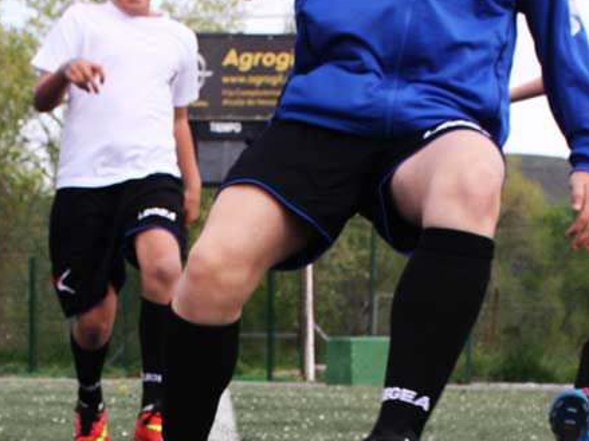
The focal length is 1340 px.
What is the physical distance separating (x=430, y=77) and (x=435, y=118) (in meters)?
0.11

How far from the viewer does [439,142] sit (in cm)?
284

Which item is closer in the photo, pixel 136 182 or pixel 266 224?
pixel 266 224

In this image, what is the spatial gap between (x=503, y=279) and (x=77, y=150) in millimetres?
15734

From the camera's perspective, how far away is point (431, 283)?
275 centimetres

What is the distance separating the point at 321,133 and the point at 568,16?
0.69 m

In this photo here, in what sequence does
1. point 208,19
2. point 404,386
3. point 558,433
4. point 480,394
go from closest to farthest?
point 404,386 < point 558,433 < point 480,394 < point 208,19

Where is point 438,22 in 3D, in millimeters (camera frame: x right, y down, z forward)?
(316, -437, 2960)

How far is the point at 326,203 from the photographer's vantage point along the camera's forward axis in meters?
2.90

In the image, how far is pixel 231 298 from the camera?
115 inches

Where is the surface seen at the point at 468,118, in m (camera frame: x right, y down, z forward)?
(0.39, -0.23, 3.00)

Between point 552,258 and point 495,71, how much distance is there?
17436 millimetres

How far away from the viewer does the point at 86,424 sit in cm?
531

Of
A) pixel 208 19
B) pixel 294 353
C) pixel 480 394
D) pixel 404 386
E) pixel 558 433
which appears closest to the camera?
pixel 404 386

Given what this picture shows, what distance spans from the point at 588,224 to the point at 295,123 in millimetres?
671

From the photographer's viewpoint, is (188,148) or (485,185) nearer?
(485,185)

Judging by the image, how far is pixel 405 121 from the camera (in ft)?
9.51

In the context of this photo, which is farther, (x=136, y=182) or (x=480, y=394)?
(x=480, y=394)

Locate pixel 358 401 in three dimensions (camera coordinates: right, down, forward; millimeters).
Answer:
(515, 1451, 10790)

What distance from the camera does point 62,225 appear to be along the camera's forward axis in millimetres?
5309

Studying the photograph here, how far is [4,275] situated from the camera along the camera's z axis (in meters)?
20.3

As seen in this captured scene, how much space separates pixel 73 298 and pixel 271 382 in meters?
12.6

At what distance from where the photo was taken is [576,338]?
66.3ft
